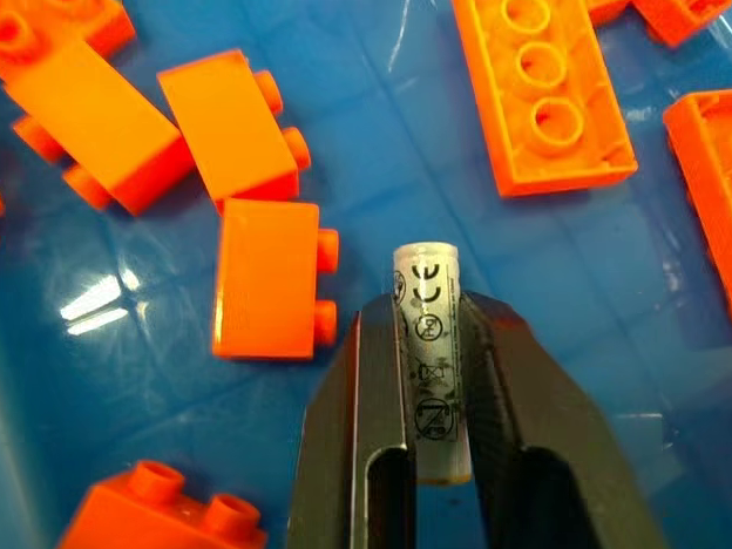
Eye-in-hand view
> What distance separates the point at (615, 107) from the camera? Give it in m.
0.11 meters
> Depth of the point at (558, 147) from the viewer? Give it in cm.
11 centimeters
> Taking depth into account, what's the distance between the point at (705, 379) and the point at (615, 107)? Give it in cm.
7 centimeters
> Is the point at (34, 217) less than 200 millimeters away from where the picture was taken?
yep
